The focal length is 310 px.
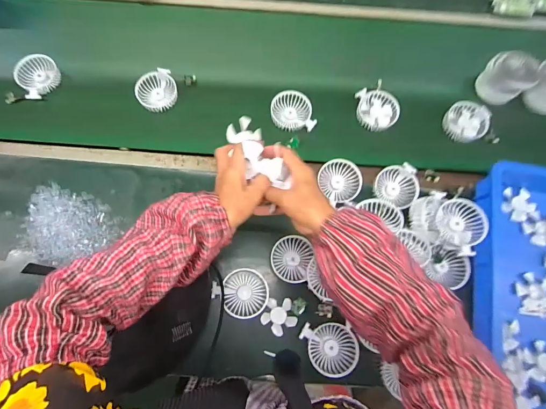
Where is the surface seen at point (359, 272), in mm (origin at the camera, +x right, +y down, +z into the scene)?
(97, 77, 362)

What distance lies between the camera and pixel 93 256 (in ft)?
1.087

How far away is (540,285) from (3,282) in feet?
3.435

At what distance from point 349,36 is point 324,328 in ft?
2.123

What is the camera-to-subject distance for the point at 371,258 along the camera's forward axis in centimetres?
36.1

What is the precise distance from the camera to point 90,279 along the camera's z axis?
313 millimetres

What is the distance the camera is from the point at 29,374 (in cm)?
24.2

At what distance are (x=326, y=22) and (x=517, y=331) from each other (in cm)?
74.9

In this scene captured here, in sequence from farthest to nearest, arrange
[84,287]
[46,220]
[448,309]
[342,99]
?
[342,99], [46,220], [448,309], [84,287]

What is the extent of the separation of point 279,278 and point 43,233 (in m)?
0.468

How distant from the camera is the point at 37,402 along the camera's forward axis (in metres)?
0.227

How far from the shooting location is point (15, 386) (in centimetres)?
23.6

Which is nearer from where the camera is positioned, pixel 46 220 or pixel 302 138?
pixel 46 220

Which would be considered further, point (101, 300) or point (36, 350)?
point (101, 300)

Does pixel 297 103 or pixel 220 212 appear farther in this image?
pixel 297 103

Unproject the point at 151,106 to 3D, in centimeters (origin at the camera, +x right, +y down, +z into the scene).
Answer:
(-27.2, -22.0, 67.8)

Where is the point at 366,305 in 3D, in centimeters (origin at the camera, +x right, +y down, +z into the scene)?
(10.4, 11.3, 35.9)

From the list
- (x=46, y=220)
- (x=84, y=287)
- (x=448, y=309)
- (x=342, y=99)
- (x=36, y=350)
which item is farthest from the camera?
(x=342, y=99)

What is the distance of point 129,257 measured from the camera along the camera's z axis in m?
0.336

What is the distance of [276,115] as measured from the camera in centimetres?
70.0

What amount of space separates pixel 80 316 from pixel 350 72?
74.7 centimetres

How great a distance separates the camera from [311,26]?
76.4cm

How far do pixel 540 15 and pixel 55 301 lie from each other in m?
1.191
